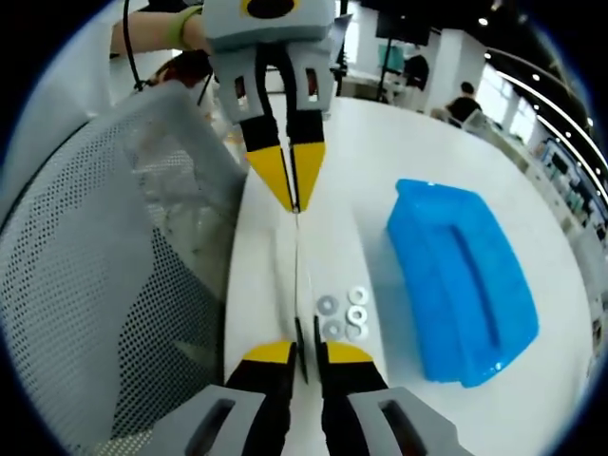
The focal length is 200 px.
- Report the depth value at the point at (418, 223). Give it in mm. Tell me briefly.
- From the lens, the point at (418, 223) is about 131 mm away.
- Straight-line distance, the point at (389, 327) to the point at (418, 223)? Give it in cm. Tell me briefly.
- The Euclidean distance from the point at (389, 327) to the point at (418, 223) measures 8.1 cm.
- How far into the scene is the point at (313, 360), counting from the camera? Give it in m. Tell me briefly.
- Relative to the camera, the point at (313, 360) sits at a depth of 0.119 m.
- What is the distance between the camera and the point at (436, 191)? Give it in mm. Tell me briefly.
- From the lens, the point at (436, 191) is about 162 mm away.
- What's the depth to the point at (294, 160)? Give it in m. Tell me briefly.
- Seen from the camera, the point at (294, 160) lies at a depth of 0.120 m.
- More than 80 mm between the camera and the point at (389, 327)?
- yes
